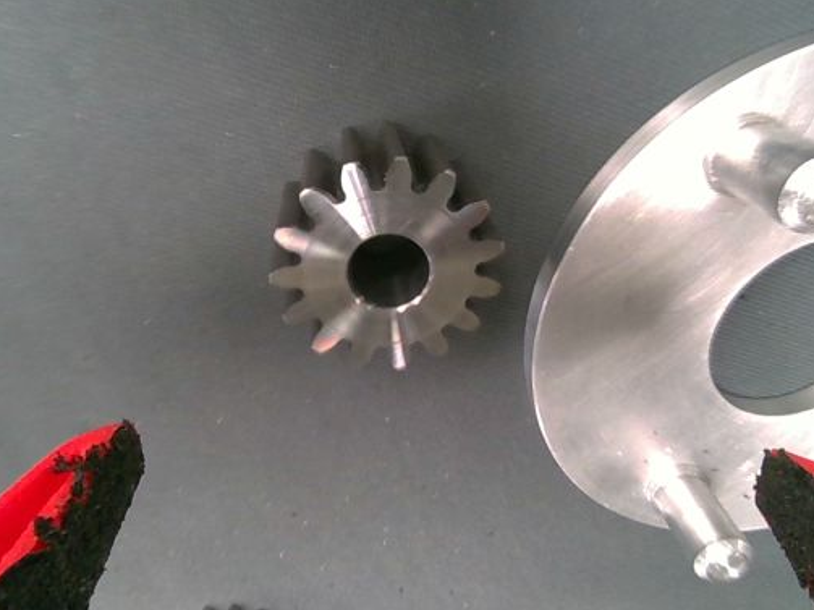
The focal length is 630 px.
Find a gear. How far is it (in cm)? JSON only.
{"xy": [385, 275], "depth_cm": 11.8}
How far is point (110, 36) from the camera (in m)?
0.108
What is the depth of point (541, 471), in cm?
17.0
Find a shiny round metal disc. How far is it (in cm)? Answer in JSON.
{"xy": [680, 220], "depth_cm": 12.8}
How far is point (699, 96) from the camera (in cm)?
11.9
